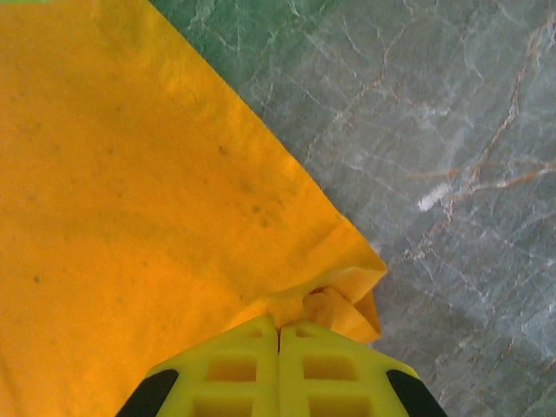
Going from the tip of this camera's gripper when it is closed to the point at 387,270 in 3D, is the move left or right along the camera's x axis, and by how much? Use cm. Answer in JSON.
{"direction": "right", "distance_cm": 4.8}

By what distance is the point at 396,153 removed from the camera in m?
0.143

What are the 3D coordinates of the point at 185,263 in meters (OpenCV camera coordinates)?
(-0.044, 0.027, 0.156)

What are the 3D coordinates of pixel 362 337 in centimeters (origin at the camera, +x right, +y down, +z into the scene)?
(3.6, 5.9, 15.0)

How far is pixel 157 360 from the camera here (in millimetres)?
170

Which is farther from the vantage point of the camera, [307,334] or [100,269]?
[100,269]

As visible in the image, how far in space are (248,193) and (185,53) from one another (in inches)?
2.40

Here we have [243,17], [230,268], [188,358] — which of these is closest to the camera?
[188,358]

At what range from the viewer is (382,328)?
16.4 centimetres

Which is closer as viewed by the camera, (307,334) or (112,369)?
(307,334)

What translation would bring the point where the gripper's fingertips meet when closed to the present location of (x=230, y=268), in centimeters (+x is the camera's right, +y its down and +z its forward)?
(-2.4, -0.6, 6.2)

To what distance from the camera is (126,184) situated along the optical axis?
14.8cm

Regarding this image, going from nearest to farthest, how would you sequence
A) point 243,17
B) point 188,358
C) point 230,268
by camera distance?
point 188,358, point 243,17, point 230,268

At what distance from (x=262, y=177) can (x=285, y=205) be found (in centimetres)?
1.5

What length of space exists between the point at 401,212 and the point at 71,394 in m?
0.194

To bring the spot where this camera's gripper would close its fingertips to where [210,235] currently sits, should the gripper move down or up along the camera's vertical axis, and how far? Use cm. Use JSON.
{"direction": "up", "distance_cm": 2.2}

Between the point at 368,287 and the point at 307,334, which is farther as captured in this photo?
the point at 368,287

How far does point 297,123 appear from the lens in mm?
141

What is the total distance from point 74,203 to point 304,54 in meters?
0.119

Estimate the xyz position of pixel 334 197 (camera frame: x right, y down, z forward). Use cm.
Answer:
(2.3, -0.3, 14.8)

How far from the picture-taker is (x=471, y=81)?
134 mm

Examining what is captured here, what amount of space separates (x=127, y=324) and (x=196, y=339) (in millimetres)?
35

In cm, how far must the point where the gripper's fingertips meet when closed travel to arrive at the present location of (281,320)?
1.0

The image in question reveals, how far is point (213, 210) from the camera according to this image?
5.88 inches

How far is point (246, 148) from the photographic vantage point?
0.142m

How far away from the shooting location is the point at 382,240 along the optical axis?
15.3cm

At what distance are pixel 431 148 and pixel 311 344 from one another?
103 mm
